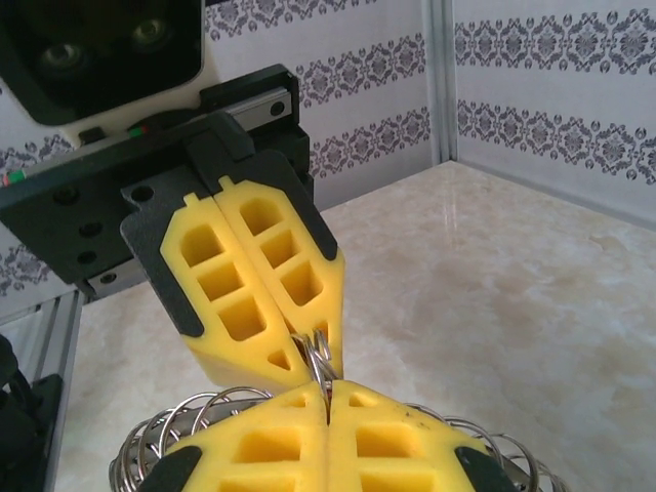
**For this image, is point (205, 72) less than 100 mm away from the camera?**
no

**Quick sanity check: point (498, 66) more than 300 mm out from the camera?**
yes

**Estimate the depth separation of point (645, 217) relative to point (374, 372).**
by 139 mm

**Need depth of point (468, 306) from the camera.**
450 mm from the camera.

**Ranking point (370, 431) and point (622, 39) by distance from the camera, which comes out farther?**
Point (622, 39) is deeper.

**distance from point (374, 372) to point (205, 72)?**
Straight line: 335 mm.

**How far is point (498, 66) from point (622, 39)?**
~199 mm

